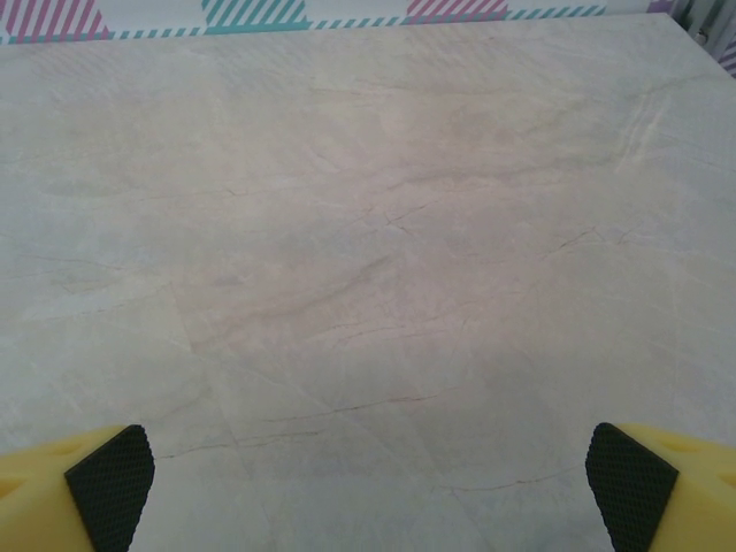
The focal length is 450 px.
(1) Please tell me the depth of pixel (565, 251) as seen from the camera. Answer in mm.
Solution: 214
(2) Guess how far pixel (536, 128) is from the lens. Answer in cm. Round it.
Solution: 27
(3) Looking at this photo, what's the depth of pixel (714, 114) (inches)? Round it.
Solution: 11
